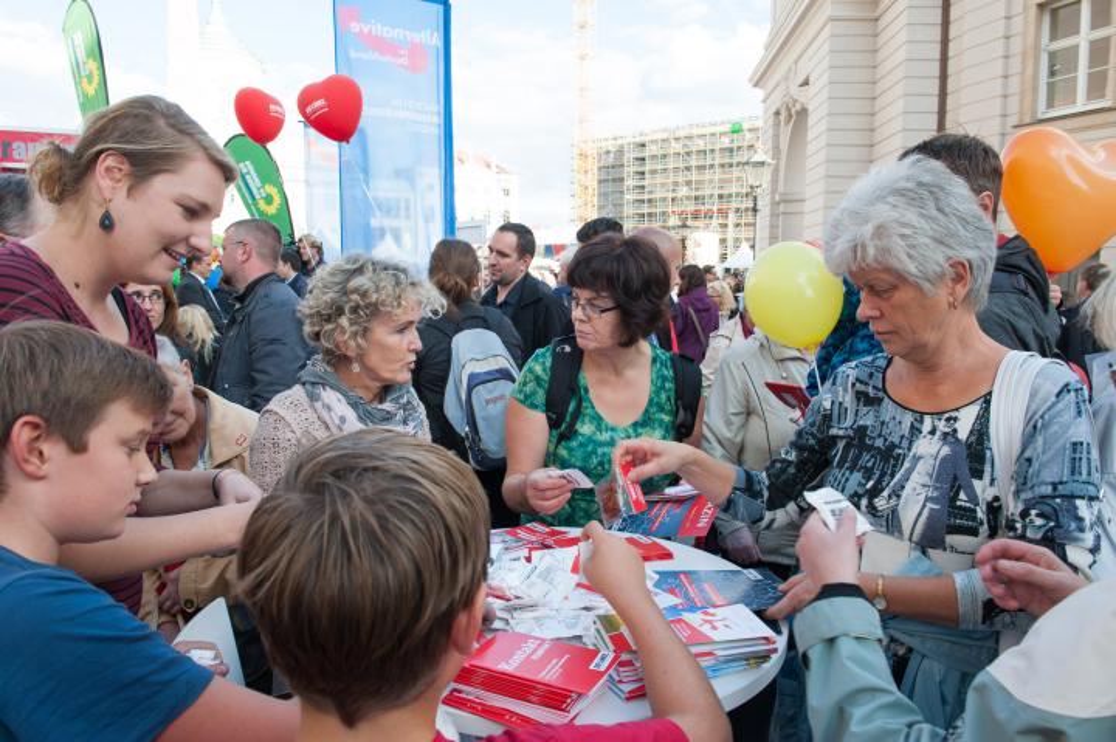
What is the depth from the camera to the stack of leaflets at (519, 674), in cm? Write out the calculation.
Edges: (443, 702), (617, 657)
Actual size parallel to the image plane ≈ 38.2 cm
Size in pixels = √((617 - 443)² + (702 - 657)²) = 180 px
Focal length ≈ 720 px
Distance from the camera = focal length · actual size / size in pixels = 720 · 38.2 / 180 = 152.8 cm
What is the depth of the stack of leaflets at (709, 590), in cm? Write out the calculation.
Edges: (653, 587), (780, 591)
Actual size parallel to the image plane ≈ 36.8 cm
Size in pixels = √((780 - 653)² + (591 - 587)²) = 127 px
Distance from the camera = focal length · actual size / size in pixels = 720 · 36.8 / 127 = 208.6 cm
